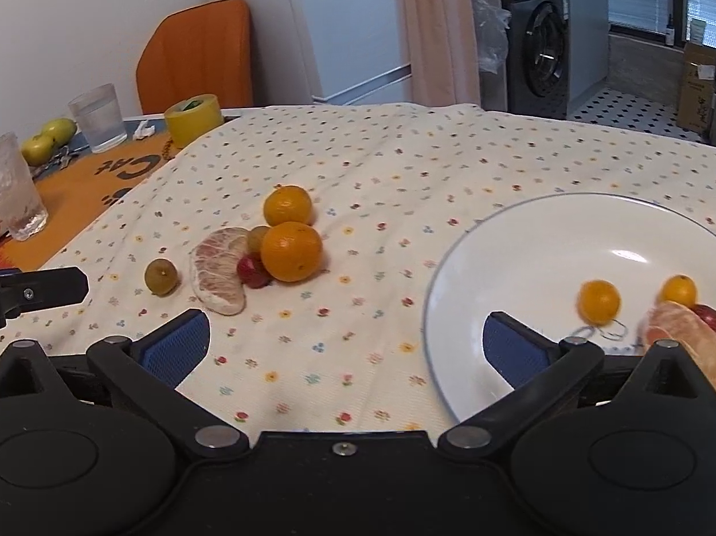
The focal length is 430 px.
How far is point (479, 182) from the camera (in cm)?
35.1
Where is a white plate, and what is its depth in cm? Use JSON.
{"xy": [524, 263], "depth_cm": 24.4}
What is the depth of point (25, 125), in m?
0.99
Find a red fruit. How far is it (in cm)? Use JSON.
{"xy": [250, 268], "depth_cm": 28.8}
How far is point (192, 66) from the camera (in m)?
1.15
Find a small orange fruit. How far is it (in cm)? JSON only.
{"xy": [597, 299], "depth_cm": 20.5}
